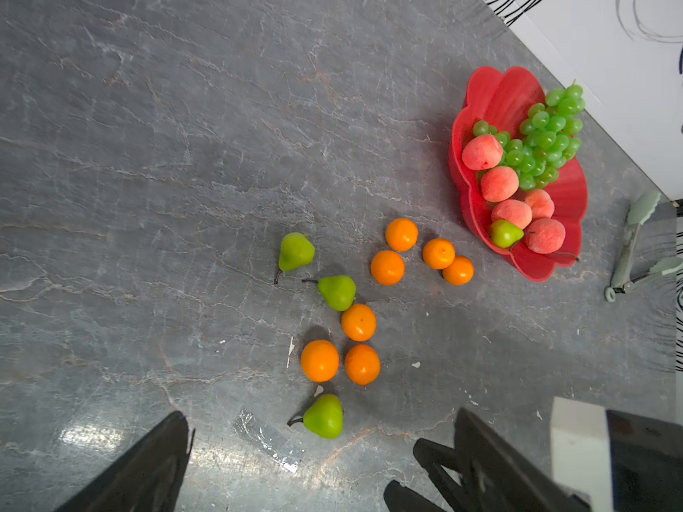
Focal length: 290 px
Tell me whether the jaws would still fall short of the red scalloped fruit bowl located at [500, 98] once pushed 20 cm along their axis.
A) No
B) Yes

B) Yes

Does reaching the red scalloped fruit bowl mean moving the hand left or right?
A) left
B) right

B) right

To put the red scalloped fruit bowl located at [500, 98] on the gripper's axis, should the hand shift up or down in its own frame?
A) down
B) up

B) up

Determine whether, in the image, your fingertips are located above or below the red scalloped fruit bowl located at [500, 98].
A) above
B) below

B) below

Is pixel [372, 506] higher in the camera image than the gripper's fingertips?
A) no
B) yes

A) no

